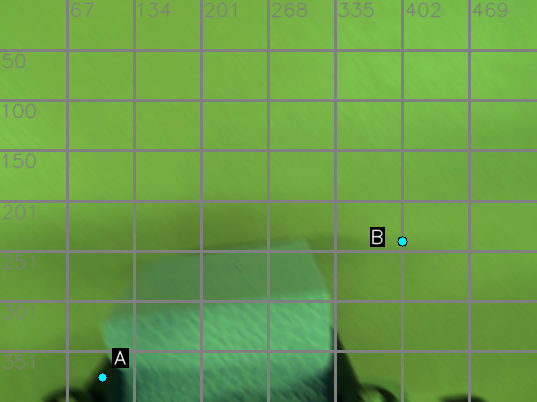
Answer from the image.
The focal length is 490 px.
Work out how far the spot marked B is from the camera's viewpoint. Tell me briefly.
Roughly 19.8 centimeters from the viewpoint.
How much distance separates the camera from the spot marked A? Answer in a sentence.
It's 12.9 centimeters away.
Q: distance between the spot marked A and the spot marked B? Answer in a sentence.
I get 12.3 centimeters.
